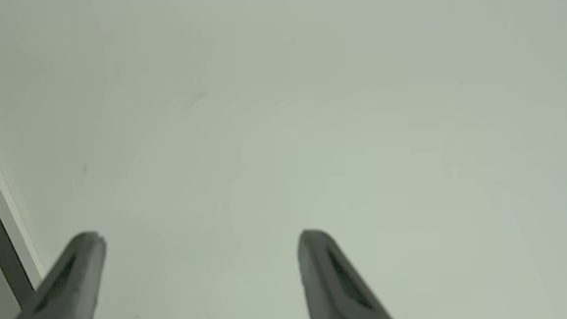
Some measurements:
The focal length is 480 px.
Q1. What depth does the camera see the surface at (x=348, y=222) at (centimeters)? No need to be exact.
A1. 67 cm.

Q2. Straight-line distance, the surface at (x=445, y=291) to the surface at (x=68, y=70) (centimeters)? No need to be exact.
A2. 60 cm.

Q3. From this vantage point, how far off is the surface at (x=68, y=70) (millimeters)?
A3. 570 mm.

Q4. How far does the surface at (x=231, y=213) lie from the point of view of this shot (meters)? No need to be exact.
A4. 0.66 m.

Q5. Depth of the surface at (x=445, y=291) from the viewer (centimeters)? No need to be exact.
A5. 72 cm.

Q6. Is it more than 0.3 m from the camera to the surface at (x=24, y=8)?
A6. Yes.

